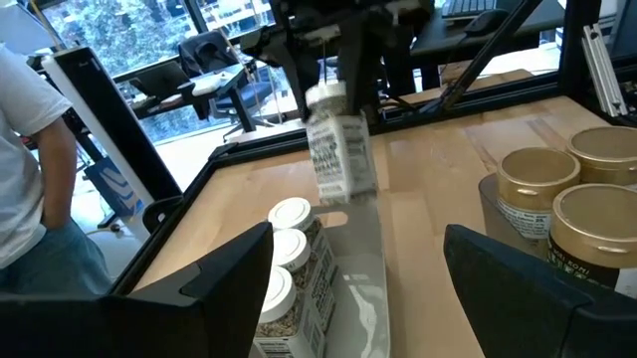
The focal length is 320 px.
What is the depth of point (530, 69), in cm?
69.1
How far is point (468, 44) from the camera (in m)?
0.787
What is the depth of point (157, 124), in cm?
343.4
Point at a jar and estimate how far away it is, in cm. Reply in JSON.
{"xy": [602, 145], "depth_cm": 26.2}
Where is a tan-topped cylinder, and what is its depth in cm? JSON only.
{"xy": [538, 170], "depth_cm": 26.4}
